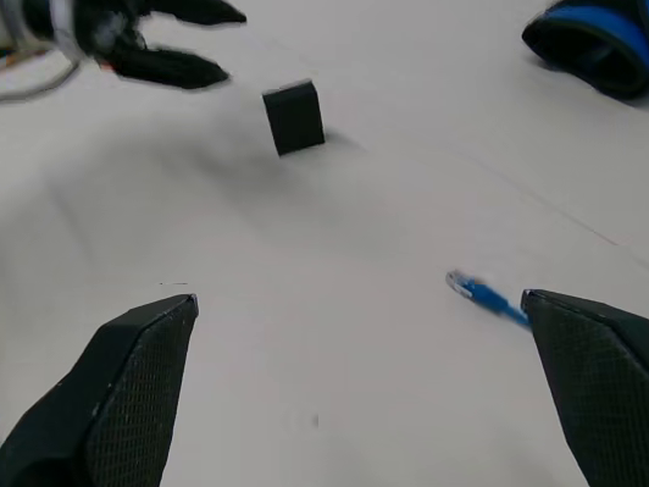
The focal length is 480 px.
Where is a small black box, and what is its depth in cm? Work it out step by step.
Pixel: (292, 106)
Edges: (287, 87), (304, 148)
Size in the image = sqrt((304 - 287)^2 + (148 - 87)^2) = 63 px
Actual size ≈ 5.3 cm
Depth = focal length * actual size / size in the image = 480 * 5.3 / 63 = 40.4 cm
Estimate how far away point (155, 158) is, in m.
0.452
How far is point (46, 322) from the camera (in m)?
0.350
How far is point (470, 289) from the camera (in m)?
0.293
